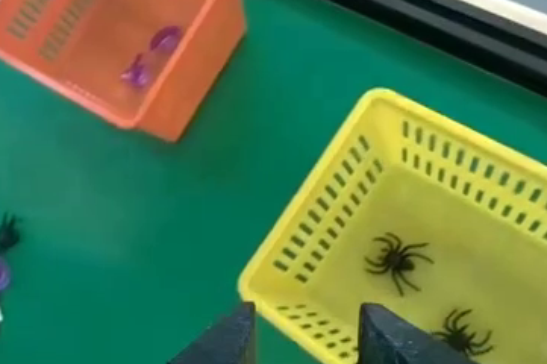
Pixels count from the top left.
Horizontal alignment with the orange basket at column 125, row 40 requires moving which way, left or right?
Left

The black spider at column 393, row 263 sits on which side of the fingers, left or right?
Right

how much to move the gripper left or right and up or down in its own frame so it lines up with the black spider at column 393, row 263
Right 2.0in / down 1.6in

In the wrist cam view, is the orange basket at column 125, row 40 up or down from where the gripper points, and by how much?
Up 2.8in

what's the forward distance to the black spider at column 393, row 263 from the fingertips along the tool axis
Approx. 5.5in

